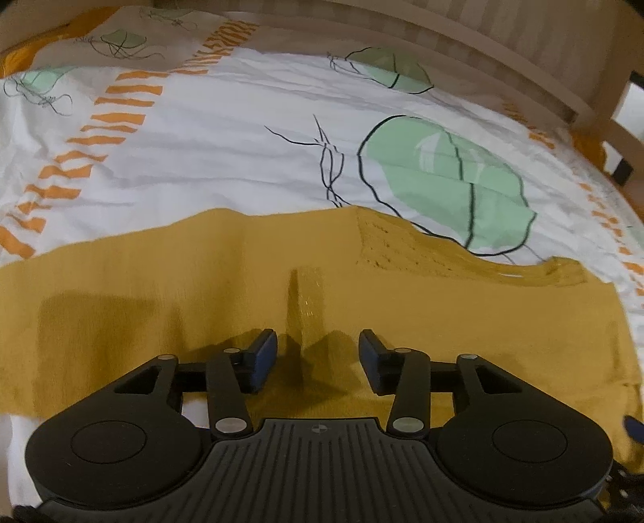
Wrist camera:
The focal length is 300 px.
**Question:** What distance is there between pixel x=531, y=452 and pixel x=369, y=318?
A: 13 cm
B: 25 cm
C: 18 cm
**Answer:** A: 13 cm

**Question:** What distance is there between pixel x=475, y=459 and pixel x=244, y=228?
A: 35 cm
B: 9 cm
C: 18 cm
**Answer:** C: 18 cm

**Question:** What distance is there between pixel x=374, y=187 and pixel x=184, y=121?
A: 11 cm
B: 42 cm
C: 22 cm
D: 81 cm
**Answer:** C: 22 cm

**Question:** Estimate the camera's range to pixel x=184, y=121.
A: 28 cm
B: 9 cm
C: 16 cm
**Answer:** A: 28 cm

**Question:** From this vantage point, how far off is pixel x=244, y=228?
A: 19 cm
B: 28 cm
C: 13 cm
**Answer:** A: 19 cm

